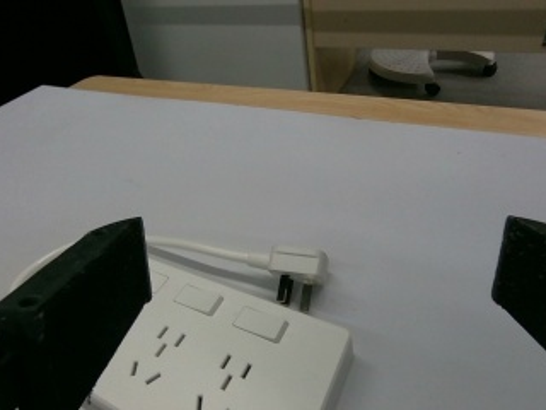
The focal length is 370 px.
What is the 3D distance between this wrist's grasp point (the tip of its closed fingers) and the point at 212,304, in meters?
0.132

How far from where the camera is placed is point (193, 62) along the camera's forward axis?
164.8 centimetres

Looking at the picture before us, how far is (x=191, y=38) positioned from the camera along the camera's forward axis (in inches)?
61.99

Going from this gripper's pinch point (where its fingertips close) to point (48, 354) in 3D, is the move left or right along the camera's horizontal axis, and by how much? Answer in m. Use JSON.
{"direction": "left", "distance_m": 0.049}

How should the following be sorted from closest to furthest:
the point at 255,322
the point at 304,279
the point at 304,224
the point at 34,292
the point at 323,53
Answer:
the point at 34,292
the point at 255,322
the point at 304,279
the point at 304,224
the point at 323,53

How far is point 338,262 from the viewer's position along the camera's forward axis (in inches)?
10.47

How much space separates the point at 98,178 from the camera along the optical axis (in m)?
0.399

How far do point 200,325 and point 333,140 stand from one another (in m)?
0.244

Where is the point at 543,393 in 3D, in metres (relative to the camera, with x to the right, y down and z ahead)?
(0.138, 0.096, 0.183)

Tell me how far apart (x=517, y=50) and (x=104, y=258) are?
1.489 metres

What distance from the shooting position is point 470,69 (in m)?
1.789

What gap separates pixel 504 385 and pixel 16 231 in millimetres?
399

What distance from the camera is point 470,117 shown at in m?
0.416

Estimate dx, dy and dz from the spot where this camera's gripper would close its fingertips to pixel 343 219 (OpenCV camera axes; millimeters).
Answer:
(44, 5, 186)

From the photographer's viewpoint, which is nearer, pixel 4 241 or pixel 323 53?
pixel 4 241

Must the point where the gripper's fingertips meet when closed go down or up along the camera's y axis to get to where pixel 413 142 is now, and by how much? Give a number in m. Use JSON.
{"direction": "up", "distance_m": 0.069}

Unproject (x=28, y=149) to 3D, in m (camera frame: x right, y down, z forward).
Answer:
(-0.307, -0.070, 0.474)

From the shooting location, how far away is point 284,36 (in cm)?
143.6

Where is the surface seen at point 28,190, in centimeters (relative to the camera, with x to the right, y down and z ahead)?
(-25.9, -1.5, 40.0)

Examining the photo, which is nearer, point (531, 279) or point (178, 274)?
point (531, 279)

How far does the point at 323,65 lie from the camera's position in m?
1.569

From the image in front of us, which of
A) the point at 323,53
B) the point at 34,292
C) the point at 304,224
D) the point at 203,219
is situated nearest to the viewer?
the point at 34,292

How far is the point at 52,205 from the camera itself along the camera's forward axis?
0.373 metres

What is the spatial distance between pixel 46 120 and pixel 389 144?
475 millimetres

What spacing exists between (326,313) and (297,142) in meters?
0.209

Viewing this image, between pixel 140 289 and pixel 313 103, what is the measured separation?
1.464 ft

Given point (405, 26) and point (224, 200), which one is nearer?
point (224, 200)
